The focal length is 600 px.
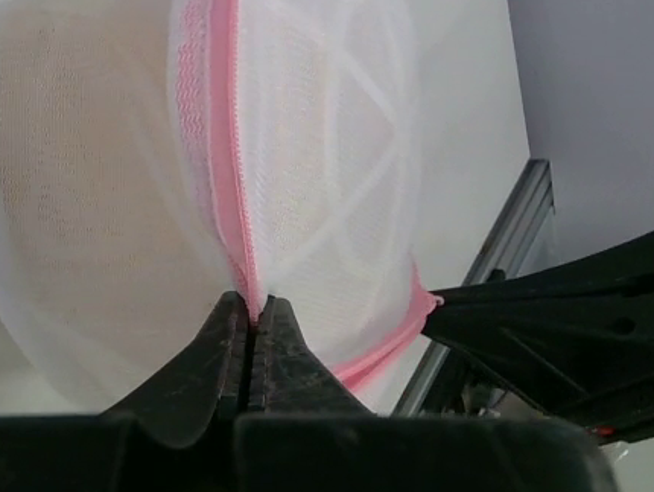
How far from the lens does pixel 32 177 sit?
207 mm

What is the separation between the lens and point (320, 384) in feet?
0.286

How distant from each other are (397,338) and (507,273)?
51.5 centimetres

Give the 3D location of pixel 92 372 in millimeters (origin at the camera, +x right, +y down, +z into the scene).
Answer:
(-87, 47, 214)

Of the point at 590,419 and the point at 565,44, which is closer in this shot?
the point at 590,419

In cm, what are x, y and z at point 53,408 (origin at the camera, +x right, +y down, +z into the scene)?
(-11.5, 6.8, 24.1)

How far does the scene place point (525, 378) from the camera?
0.863 feet

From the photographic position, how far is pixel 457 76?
21.58 inches

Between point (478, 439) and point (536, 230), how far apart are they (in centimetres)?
78.9

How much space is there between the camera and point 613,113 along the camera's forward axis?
2.315 ft

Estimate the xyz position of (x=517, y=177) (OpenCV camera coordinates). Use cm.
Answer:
(22.3, -8.1, 71.8)

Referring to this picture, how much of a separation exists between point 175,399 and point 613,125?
0.744 meters

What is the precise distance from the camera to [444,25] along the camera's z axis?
20.33 inches

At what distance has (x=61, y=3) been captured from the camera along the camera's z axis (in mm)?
223

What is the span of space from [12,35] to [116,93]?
42 millimetres

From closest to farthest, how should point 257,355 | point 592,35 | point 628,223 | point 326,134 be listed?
point 257,355 < point 326,134 < point 592,35 < point 628,223

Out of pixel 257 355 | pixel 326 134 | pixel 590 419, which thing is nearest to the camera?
pixel 257 355

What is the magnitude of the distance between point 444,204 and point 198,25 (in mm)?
437

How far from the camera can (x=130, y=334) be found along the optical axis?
206 mm

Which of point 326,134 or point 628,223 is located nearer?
point 326,134

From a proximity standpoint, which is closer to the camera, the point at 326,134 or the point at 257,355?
the point at 257,355

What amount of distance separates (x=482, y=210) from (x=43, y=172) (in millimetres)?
501

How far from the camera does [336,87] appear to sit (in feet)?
0.645
